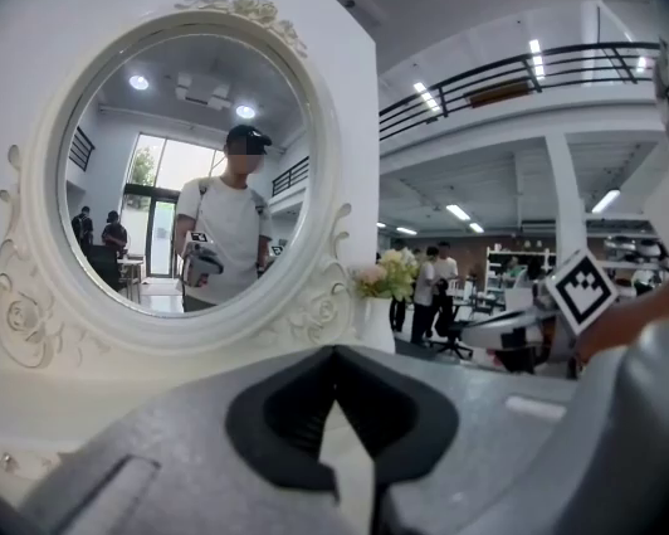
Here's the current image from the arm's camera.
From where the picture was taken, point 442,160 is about 2.24m away.
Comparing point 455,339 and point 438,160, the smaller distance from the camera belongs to point 438,160.
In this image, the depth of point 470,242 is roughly 4.66m.
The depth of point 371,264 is 0.49m.
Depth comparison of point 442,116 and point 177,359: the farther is point 442,116.
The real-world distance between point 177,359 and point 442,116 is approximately 3.68m.
